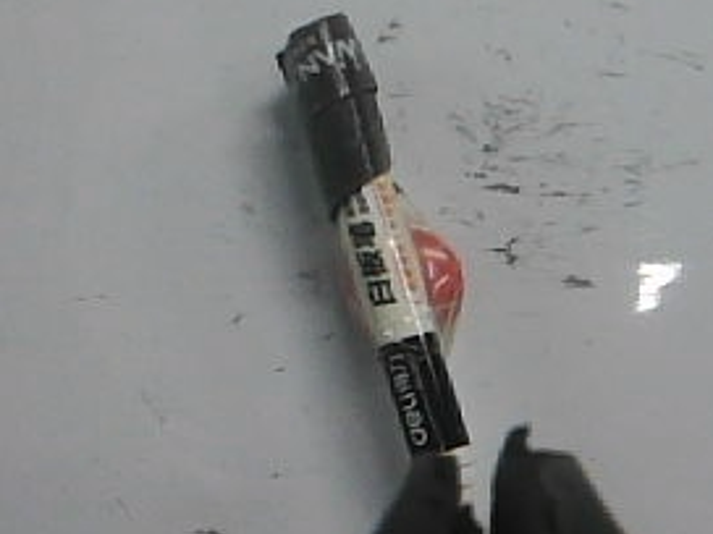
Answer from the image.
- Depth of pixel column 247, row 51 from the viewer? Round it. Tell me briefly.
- 34 cm, roughly.
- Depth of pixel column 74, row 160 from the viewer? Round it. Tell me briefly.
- 34 cm, roughly.
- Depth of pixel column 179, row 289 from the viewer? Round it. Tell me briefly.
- 33 cm, roughly.
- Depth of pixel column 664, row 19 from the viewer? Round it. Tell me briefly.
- 32 cm, roughly.
